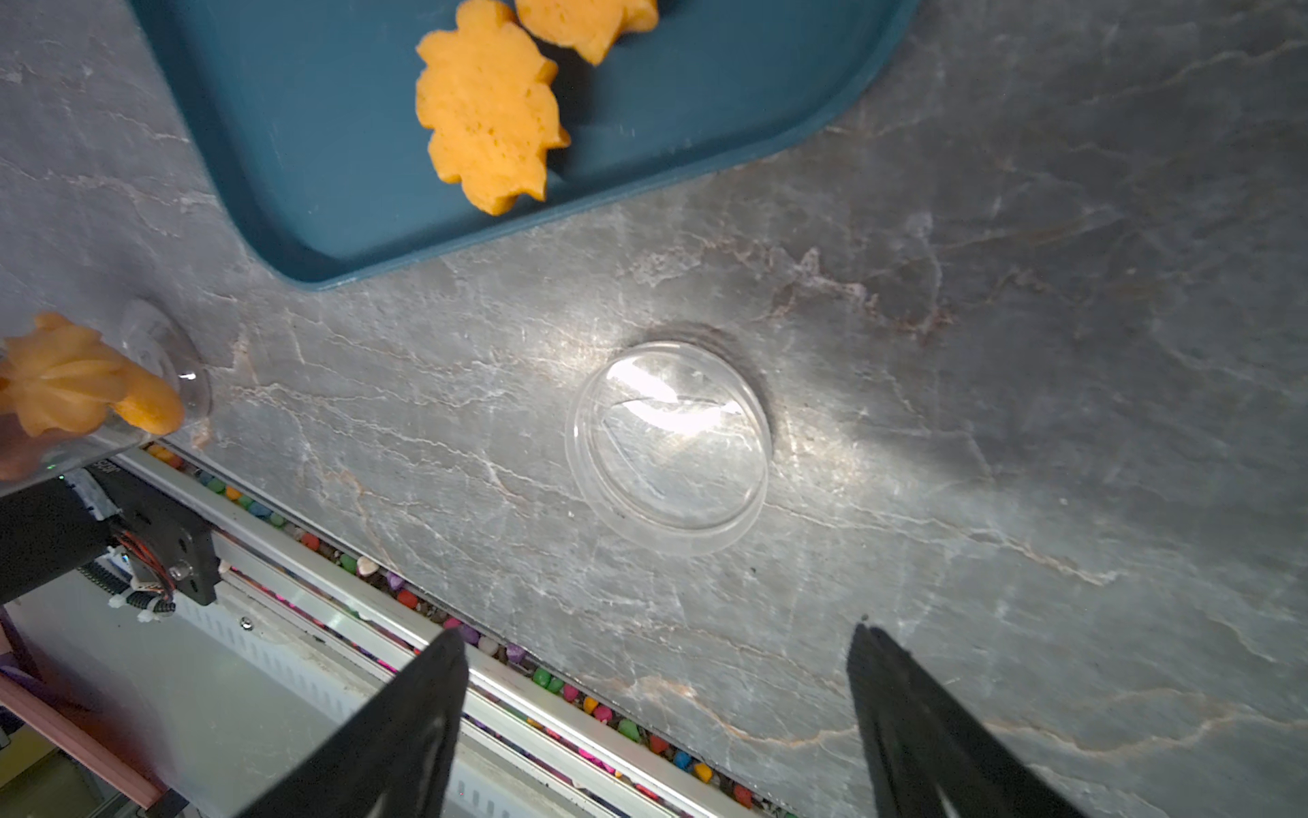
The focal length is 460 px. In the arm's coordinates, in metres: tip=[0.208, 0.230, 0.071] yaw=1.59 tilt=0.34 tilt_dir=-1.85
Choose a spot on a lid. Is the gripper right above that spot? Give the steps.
Lid: at (670, 438)
Spot straight below the gripper: (721, 494)
Gap right in the image ≈ -0.018 m
Gap up in the image ≈ 0.016 m
Image right, in the arm's axes = (cos(yaw), sin(yaw)) = (cos(1.59), sin(1.59)) = (-0.019, 1.000)
Image up, in the arm's axes = (-sin(yaw), cos(yaw)) = (-1.000, -0.019)
Move = gap right × image right + gap up × image up = -0.018 × (-0.019, 1.000) + 0.016 × (-1.000, -0.019) = (-0.016, -0.018) m
Target = tip + move = (0.208, 0.230) + (-0.016, -0.018) = (0.192, 0.212) m
Length of the move = √((-0.016)² + (-0.018)²) = 0.024 m
Lined up (within 0.02 m)? 0.024 ≥ 0.02, so no
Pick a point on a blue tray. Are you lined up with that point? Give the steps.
Blue tray: at (293, 80)
Spot straight below the gripper: (721, 494)
Gap right in the image ≈ -0.145 m
Gap up in the image ≈ 0.116 m
Image right, in the arm's axes = (cos(yaw), sin(yaw)) = (cos(1.59), sin(1.59)) = (-0.019, 1.000)
Image up, in the arm's axes = (-sin(yaw), cos(yaw)) = (-1.000, -0.019)
Move = gap right × image right + gap up × image up = -0.145 × (-0.019, 1.000) + 0.116 × (-1.000, -0.019) = (-0.113, -0.147) m
Target = tip + move = (0.208, 0.230) + (-0.113, -0.147) = (0.095, 0.083) m
Length of the move = √((-0.113)² + (-0.147)²) = 0.185 m
Lined up (within 0.02 m)? 0.185 ≥ 0.02, so no
